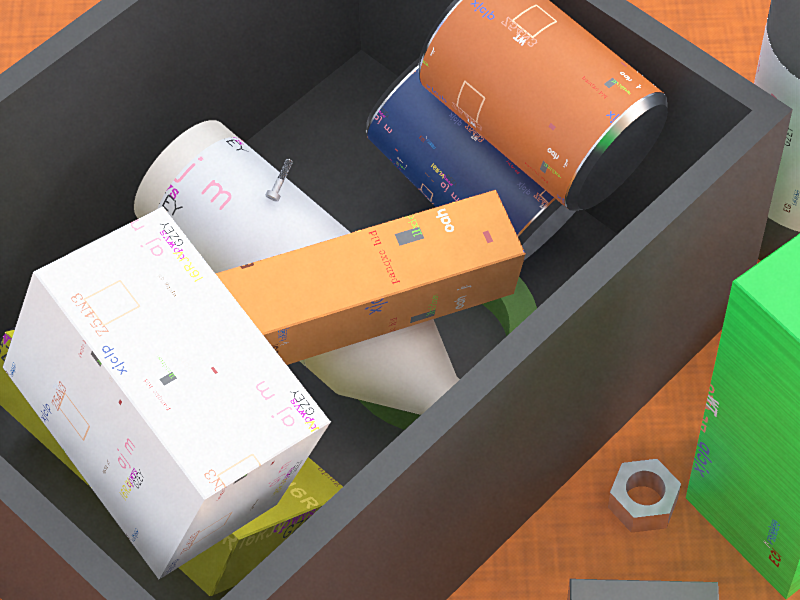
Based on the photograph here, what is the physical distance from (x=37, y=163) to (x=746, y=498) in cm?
39.8

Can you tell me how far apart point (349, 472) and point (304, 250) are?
0.484 feet

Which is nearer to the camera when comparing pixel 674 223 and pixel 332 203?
pixel 674 223

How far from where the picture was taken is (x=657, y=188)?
1048mm

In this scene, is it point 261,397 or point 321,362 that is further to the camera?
point 321,362

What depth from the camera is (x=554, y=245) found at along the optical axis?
1105 millimetres

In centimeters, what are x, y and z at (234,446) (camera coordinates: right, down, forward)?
(-6.8, 6.0, 79.5)

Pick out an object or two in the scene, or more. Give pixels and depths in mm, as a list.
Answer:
- nut [645, 478]: 1014 mm

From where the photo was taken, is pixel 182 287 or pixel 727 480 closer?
pixel 182 287

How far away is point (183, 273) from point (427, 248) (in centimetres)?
15.4

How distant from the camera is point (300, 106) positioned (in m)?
1.17

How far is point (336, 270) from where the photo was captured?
93.1 centimetres

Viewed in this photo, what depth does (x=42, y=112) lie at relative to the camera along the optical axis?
3.232 feet

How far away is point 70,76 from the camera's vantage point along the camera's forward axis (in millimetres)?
985

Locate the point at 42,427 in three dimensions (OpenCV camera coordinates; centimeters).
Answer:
(-17.9, 6.4, 97.6)

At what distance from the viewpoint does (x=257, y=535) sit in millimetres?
928

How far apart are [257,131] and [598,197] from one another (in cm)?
25.6

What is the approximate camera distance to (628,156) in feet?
3.19
